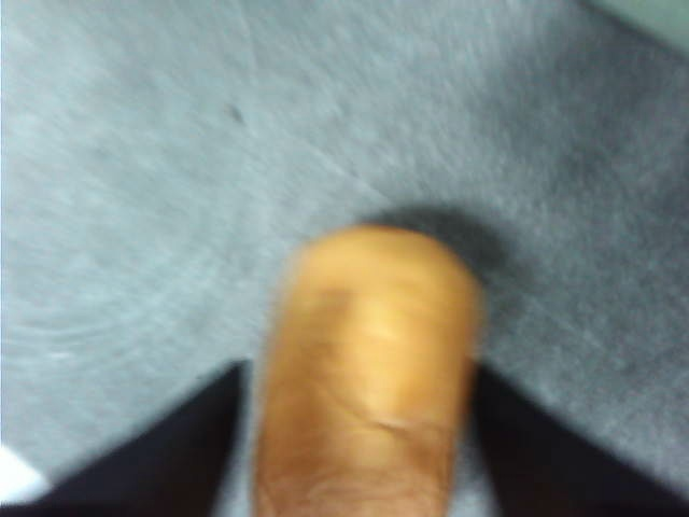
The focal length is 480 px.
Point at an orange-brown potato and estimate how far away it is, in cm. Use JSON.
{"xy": [369, 365], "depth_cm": 9.3}
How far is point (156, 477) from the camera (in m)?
0.073
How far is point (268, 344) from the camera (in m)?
0.146
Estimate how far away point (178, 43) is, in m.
0.141
